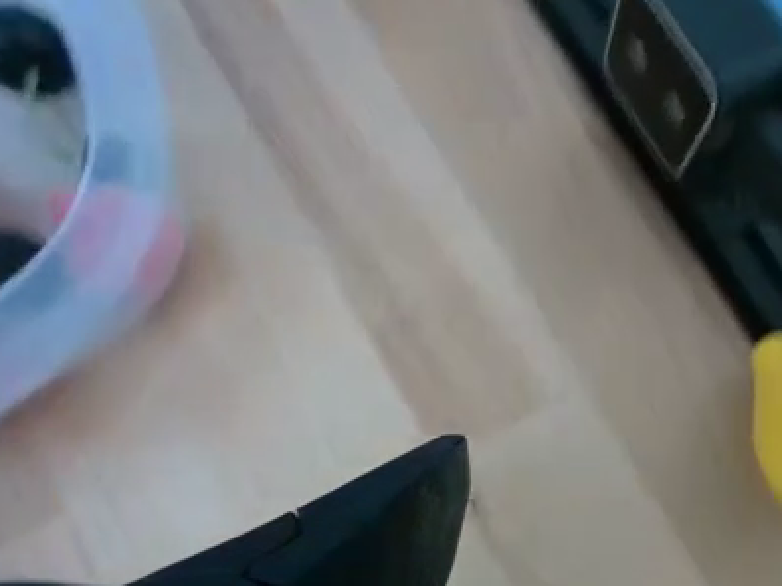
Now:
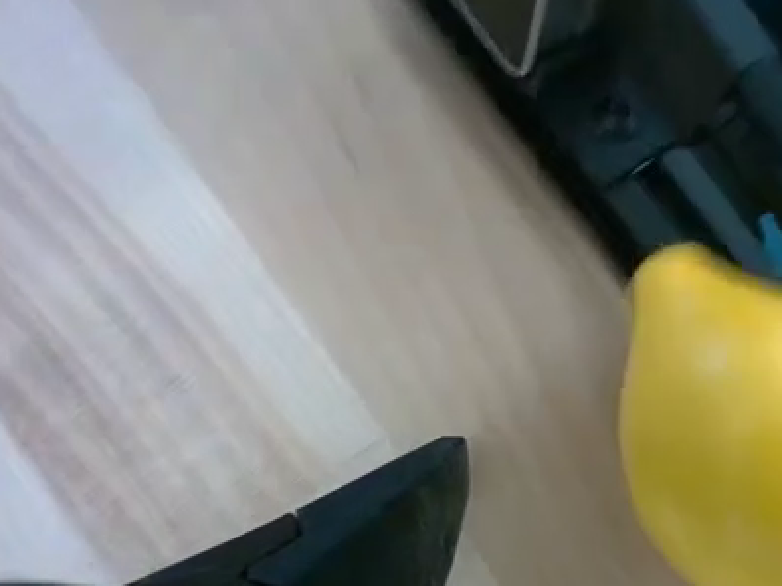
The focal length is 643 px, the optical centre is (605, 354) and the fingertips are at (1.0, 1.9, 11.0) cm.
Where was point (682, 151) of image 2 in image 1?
[768, 222]
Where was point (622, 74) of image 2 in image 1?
[732, 176]
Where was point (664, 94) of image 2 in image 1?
[757, 189]
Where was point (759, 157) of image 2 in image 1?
out of view
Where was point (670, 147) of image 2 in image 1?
[761, 219]
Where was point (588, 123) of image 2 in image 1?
[710, 201]
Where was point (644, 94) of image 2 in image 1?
[745, 187]
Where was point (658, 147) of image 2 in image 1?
[753, 218]
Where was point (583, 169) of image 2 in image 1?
[707, 229]
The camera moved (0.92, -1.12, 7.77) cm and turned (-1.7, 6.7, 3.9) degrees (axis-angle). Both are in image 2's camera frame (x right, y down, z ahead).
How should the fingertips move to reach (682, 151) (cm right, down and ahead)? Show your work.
Same point in image 1: (768, 222)
Lens distortion: small
With the camera's turn undone = (768, 222) rotated by (1.7, -6.7, -3.9) degrees = (681, 197)
Disparity in y = 197 − 151 = 46 px
Pixels from centre = 197 − 354 = -157 px
Depth = (focal length × move down − pixels from centre × move ahead) ÷ disparity = (643 × (-1.12) − (-157) × 7.77) ÷ 46 = (-720.16 − (-1219.89)) ÷ 46 = 499.73 ÷ 46 = 10.9 cm
Right of the camera = (x − centre x) × depth ÷ focal length = (682 − 605) × 10.9 ÷ 643 = 1.3 cm
Down from the camera = (y − centre y) × depth ÷ focal length = (151 − 354) × 10.9 ÷ 643 = -3.4 cm
Offset = (right, down, depth) − fingertips = (1.3, -3.4, 10.9) − (1.0, 1.9, 11.0) = (0.3, -5.3, -0.1) cm
Would the fingertips close on that exact spot? no
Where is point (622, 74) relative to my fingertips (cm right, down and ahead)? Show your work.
Same point in image 1: (732, 176)
Lens distortion: small
With the camera's turn undone = (732, 176) rotated by (1.7, -6.7, -3.9) degrees = (643, 152)
Disparity in y = 152 − 74 = 78 px
Pixels from centre = 152 − 354 = -202 px
Depth = (focal length × move down − pixels from centre × move ahead) ÷ disparity = (643 × (-1.12) − (-202) × 7.77) ÷ 78 = (-720.16 − (-1569.54)) ÷ 78 = 849.38 ÷ 78 = 10.9 cm
Right of the camera = (x − centre x) × depth ÷ focal length = (622 − 605) × 10.9 ÷ 643 = 0.3 cm
Down from the camera = (y − centre y) × depth ÷ focal length = (74 − 354) × 10.9 ÷ 643 = -4.7 cm
Offset = (right, down, depth) − fingertips = (0.3, -4.7, 10.9) − (1.0, 1.9, 11.0) = (-0.7, -6.6, -0.1) cm
Would the fingertips close on that exact spot? no
